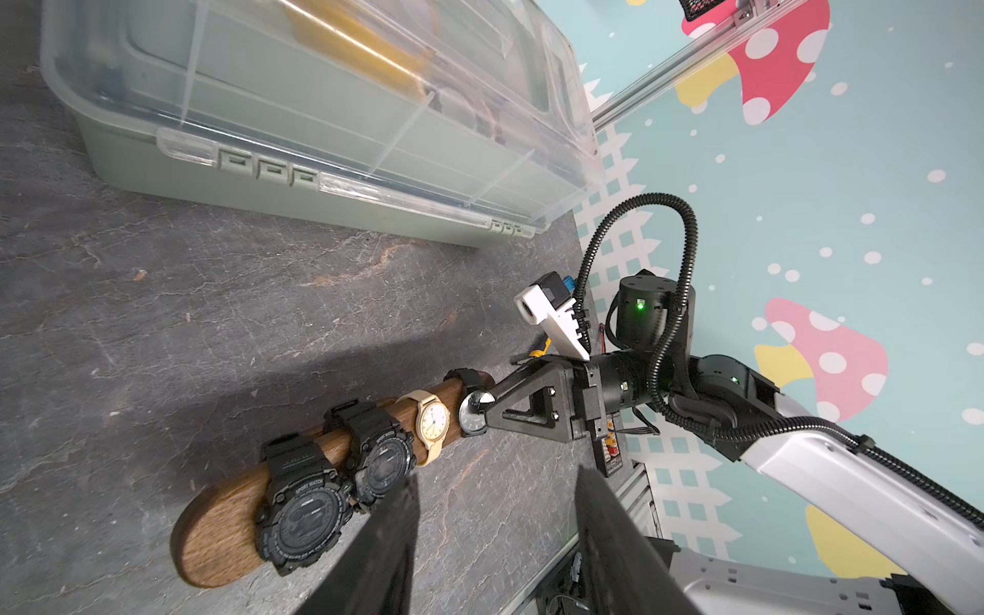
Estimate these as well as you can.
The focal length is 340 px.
1. Say whether the stand at column 213, row 526 is less than 90 millimeters from the pincer tips. Reply YES or NO.
NO
2. The black-strapped watch at column 468, row 421: still ahead of the fingertips after they advance 80 millimeters in the direction they face? Reply YES or NO.
YES
3. How big is the sideways gap from the hand to the black-strapped watch at column 468, row 421, and which way? I need it in mm.
26 millimeters to the left
